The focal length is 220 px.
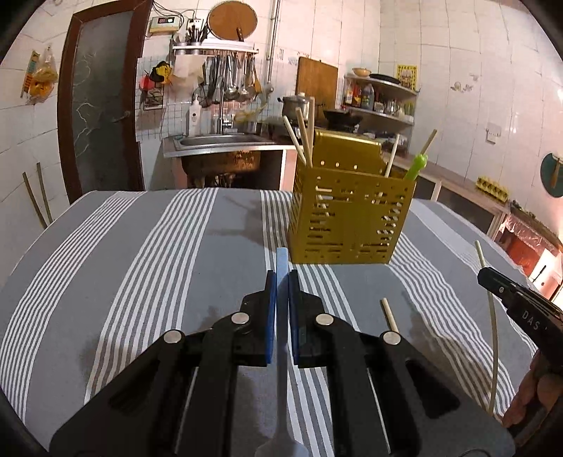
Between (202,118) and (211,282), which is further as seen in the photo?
(202,118)

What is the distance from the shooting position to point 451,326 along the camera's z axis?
7.33 inches

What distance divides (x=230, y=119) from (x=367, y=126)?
4.889ft

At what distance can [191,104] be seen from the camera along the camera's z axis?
1204mm

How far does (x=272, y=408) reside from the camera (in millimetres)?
123

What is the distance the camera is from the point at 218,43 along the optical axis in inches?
40.74

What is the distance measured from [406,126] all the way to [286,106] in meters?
1.33

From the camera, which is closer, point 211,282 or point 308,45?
point 211,282

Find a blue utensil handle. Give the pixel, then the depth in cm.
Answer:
[282,262], 12.7 cm

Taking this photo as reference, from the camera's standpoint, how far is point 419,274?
27.2 centimetres

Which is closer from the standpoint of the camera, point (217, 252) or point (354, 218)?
point (354, 218)

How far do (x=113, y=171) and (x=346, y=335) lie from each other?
1.67 metres

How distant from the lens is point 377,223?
26.5 centimetres

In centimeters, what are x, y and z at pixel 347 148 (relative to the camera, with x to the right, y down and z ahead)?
(9.5, -10.9, 29.0)

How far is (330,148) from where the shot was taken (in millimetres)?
289

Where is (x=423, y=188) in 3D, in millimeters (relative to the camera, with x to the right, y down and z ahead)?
(1026, -254, 1318)

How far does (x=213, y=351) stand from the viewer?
5.6cm

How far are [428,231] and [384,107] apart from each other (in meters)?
1.82

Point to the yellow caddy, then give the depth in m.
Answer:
(348, 218), 0.259 m
